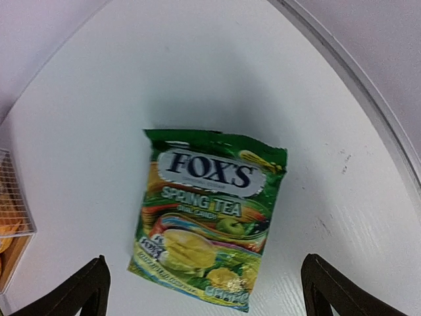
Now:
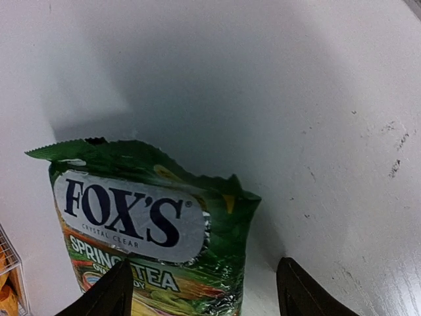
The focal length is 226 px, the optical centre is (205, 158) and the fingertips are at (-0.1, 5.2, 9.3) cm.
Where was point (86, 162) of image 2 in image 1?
[190, 145]
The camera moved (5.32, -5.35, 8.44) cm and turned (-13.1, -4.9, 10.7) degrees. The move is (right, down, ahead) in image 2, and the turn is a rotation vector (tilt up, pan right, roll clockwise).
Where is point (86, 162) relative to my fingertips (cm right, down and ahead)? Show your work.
Same point in image 1: (190, 145)
Lens distortion: too large to triangulate
Estimated depth ≈ 9.7 cm
Right of the camera ≈ -5.7 cm
Down from the camera ≈ 0.2 cm
From the fingertips = (right, down, depth) - fingertips = (-5.7, 0.2, 9.7) - (-0.1, 5.2, 9.3) = (-5.6, -5.0, 0.4) cm
Between the fingers? no
